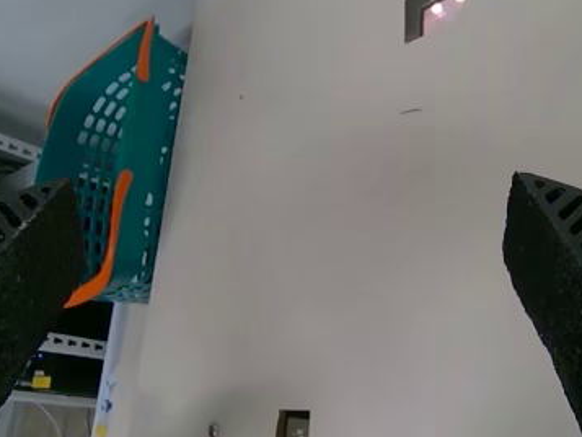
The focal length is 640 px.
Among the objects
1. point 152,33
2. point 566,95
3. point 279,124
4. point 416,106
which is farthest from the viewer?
point 152,33

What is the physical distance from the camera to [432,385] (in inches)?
17.66

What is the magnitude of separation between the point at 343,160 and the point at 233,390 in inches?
9.30

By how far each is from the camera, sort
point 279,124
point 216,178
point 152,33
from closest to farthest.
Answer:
point 279,124, point 216,178, point 152,33

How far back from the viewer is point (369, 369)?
49.4cm

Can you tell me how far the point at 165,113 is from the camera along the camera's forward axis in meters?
0.830

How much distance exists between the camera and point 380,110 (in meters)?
0.563

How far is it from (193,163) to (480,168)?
0.399 meters

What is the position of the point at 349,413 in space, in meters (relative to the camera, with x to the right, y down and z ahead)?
(0.046, 0.150, 0.496)

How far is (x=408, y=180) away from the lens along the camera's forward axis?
51.7cm

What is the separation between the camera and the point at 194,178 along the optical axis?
2.497 feet

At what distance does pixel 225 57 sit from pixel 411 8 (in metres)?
0.288

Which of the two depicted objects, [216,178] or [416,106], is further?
[216,178]

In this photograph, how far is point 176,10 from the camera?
1025 mm

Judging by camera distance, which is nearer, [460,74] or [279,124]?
[460,74]

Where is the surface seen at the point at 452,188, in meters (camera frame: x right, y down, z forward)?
(0.123, -0.023, 0.482)

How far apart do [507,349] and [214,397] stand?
1.022 feet

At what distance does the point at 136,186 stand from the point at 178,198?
5.1cm

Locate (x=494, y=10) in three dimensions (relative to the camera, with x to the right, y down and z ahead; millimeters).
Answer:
(163, -166, 498)

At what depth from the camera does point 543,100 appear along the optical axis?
17.45 inches

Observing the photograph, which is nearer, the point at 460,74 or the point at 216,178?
the point at 460,74

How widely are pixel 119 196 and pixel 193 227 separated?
0.324 ft

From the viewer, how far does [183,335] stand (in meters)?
0.690
